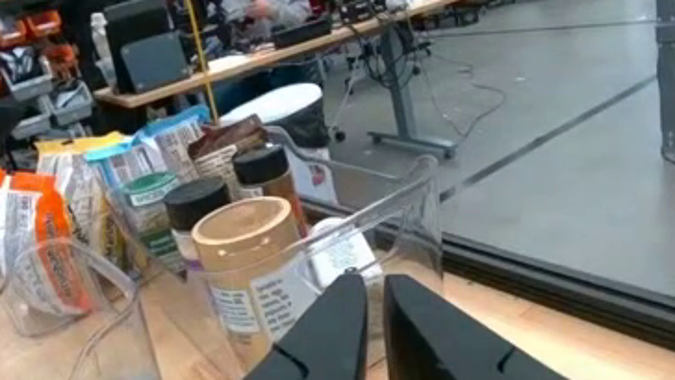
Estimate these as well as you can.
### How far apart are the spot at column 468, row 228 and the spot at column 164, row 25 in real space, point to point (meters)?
1.470 m.

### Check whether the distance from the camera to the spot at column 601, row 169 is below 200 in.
Yes.

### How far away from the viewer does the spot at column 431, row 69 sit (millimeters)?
4928 mm.

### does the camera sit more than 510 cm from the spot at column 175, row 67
No.

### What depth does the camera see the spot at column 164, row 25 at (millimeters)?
2409 mm.

